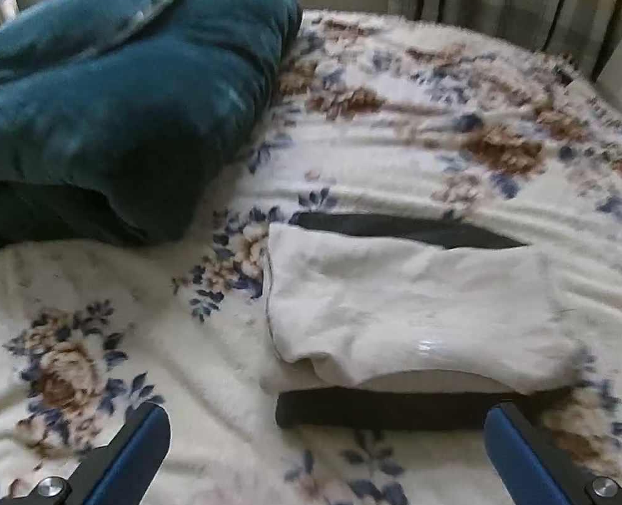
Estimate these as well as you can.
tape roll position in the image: No tape roll in this image.
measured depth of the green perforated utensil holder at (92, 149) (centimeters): Not in frame.
d(the folded teal blanket at (97, 119), the surface at (571, 274)) (centimeters): 60.2
the surface at (398, 401) depth (centimeters): 31.8
estimated depth of the surface at (424, 33) (centimeters): 88.5
